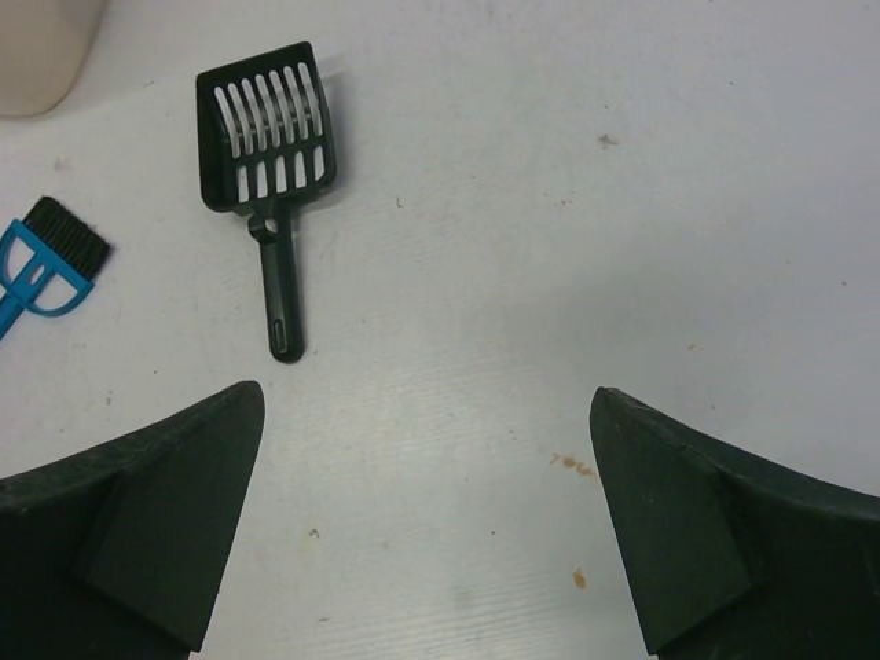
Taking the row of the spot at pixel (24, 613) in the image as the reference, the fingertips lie above it.
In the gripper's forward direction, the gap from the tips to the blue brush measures 24 centimetres.
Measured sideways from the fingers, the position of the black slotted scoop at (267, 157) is 13 centimetres to the left.
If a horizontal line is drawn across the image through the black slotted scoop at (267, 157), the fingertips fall below it.
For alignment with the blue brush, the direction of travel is left.
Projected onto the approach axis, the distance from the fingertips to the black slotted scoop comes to 28 centimetres.
